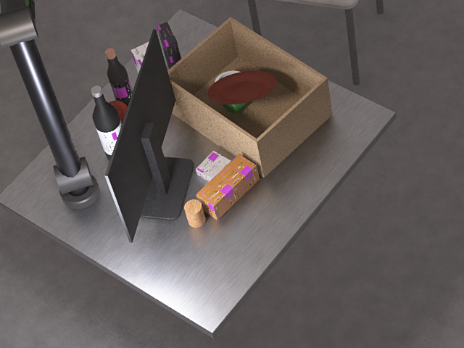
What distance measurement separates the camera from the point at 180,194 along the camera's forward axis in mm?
3890

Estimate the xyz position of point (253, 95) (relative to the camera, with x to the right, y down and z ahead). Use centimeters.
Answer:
(6.3, -23.0, 388.8)

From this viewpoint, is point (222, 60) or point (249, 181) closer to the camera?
point (249, 181)

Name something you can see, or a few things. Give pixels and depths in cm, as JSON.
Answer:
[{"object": "bottle", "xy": [105, 121], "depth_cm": 385.2}]

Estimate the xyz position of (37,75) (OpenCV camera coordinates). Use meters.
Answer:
(-0.517, -0.263, 3.534)

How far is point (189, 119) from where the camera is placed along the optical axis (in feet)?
13.18

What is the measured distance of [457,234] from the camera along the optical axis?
15.489ft

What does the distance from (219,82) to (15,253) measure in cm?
135.9

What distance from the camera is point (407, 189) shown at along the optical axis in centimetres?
486.6

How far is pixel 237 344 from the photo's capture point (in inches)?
180.51

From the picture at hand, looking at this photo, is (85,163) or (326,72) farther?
(326,72)

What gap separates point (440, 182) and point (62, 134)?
5.556ft

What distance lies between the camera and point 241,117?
13.251ft

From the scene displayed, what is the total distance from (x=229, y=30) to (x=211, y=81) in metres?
0.17

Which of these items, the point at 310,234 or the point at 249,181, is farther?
the point at 310,234

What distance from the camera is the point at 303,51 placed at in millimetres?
5335

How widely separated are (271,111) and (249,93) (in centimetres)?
15.8

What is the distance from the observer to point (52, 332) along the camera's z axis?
4.72m
